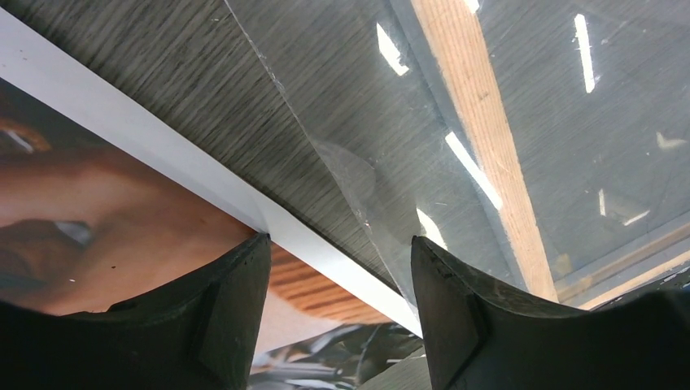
From the camera, how far is the surface at x=474, y=153? In centimeters, please. Number only. 15.1
is the surface at x=200, y=83 more distant from the lens than the surface at x=99, y=268 nope
Estimate the distance between the camera and the surface at x=619, y=33. In centimeters, please. Number only. 13.3
So how far away from us is the surface at x=424, y=86 in this picture? In centimeters, please. Number only. 12.5
Say the depth of the surface at x=665, y=45. In centimeters, please. Number only. 14.2
Can you tell how far the surface at x=412, y=104 is from the camera? In centimeters, please. Number only. 12.9
